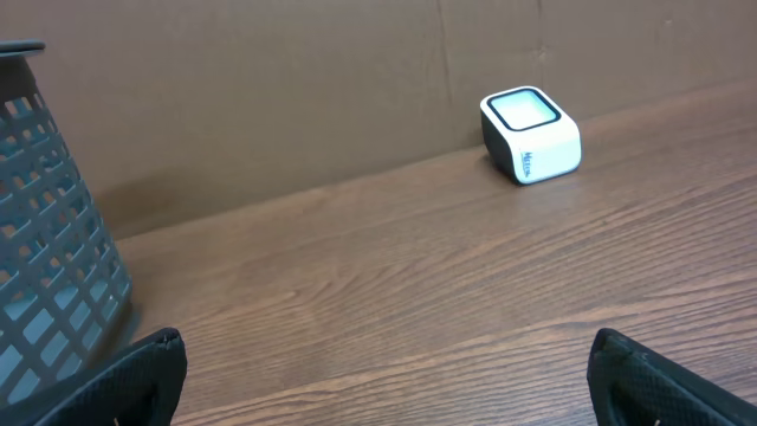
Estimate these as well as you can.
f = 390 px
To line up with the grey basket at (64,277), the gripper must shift left.
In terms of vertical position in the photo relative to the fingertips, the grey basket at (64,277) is further up.
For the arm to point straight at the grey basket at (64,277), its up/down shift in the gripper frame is 4.4 inches down.
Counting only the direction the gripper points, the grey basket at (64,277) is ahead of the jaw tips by 7.3 inches.
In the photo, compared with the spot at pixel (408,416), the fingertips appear higher.
